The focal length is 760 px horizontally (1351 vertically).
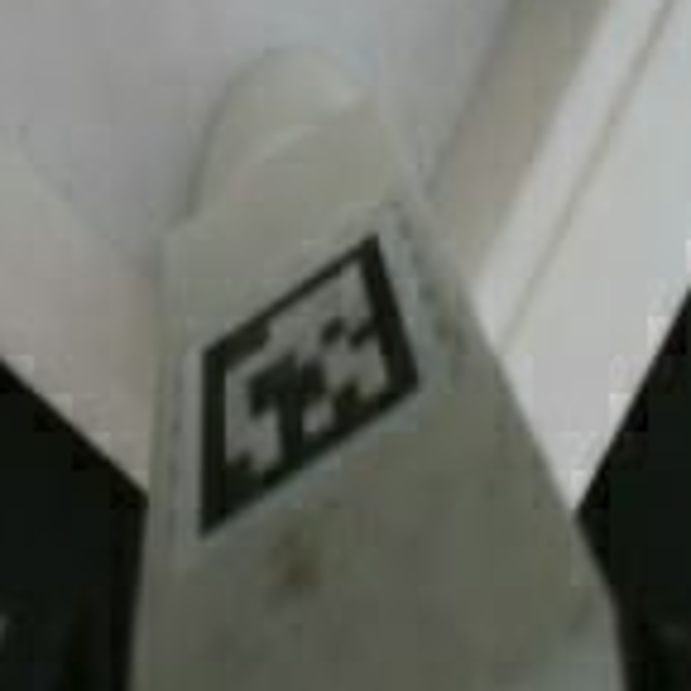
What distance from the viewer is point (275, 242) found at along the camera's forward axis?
0.295ft

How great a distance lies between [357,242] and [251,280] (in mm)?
13

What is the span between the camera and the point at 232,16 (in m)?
0.124

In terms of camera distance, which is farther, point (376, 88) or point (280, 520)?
point (376, 88)

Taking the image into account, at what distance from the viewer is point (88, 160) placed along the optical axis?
12.5 centimetres

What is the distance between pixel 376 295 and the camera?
7.6 cm

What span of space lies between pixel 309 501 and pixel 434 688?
1.7 cm

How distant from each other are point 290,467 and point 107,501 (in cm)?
8.7

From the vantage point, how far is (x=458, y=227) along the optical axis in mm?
124

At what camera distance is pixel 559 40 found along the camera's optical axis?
115 millimetres

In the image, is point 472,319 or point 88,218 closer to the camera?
point 472,319

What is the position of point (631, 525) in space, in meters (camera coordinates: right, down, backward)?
(0.060, 0.021, -0.165)

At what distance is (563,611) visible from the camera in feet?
0.157

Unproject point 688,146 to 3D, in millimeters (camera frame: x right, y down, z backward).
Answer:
(50, -17, -114)

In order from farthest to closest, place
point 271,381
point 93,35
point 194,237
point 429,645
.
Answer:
1. point 93,35
2. point 194,237
3. point 271,381
4. point 429,645

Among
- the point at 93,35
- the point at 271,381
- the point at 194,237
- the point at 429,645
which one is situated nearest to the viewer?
the point at 429,645

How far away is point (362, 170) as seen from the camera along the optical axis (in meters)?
0.093

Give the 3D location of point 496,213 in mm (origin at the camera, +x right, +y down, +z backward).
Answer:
(23, -11, -115)

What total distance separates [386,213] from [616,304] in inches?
1.98

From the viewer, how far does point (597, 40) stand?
0.109m

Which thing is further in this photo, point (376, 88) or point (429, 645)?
point (376, 88)

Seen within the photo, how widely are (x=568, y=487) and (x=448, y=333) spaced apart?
0.064 meters

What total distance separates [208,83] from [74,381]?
0.037m
